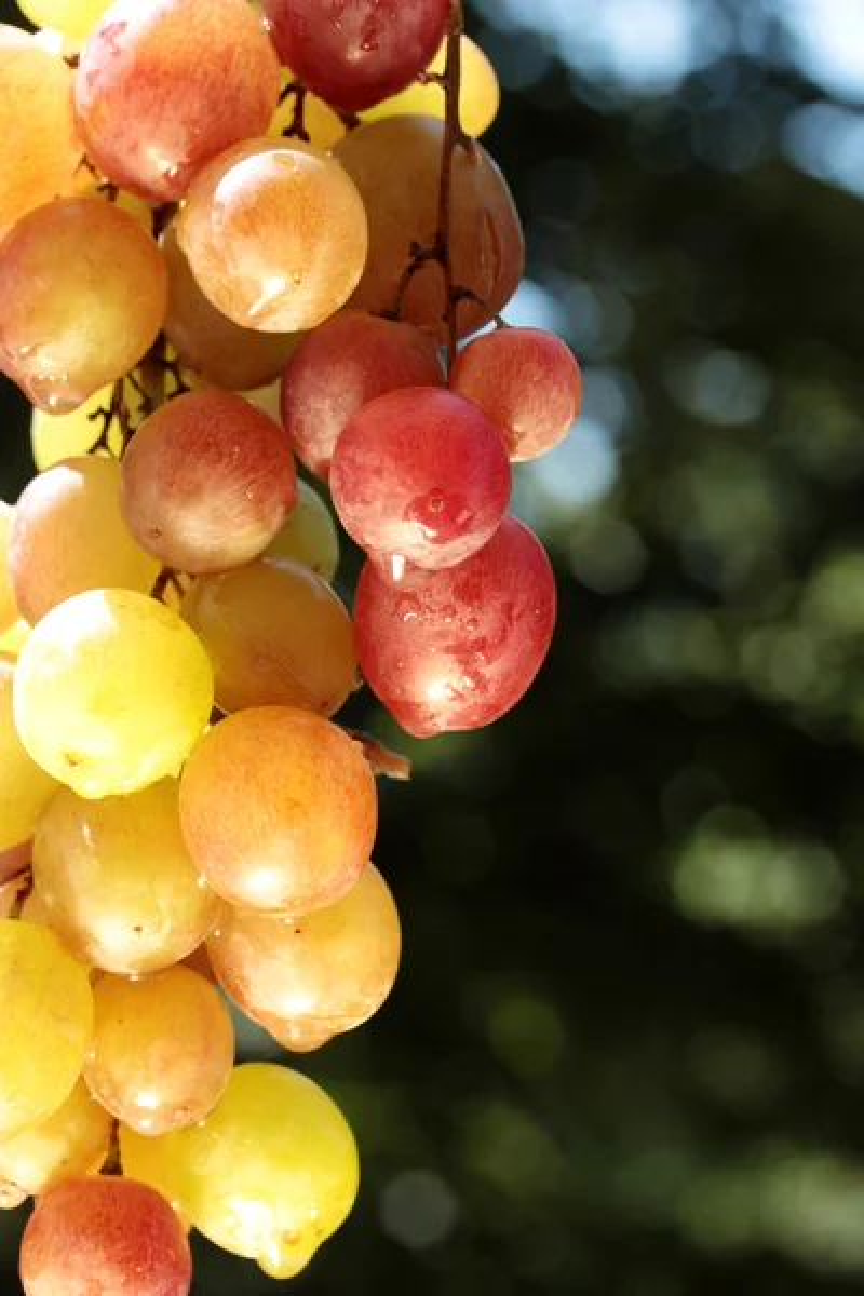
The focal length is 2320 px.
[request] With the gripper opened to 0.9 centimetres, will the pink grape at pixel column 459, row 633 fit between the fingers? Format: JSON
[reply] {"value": false}
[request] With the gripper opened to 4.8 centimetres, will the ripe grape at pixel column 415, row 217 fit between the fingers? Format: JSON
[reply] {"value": true}
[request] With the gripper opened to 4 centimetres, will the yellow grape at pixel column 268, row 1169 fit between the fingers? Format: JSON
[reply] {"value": true}
